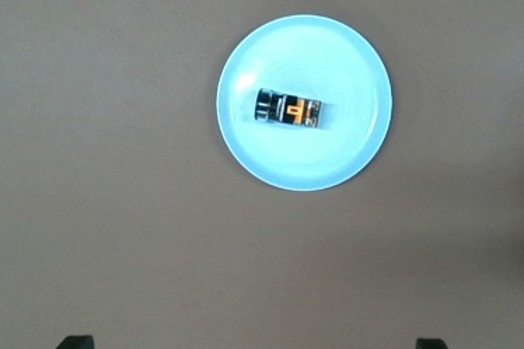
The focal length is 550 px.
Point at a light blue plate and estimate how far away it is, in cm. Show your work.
Position in the image: (301, 55)
Opposite edges: (217, 103), (391, 103)
Apparent size = 391 - 217 = 174 px
Physical size ≈ 18.5 cm
Depth = focal length × physical size / apparent size = 550 × 18.5 / 174 = 58.5 cm
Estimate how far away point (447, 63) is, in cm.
58.8
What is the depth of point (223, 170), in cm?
60.3
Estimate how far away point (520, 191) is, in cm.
59.9
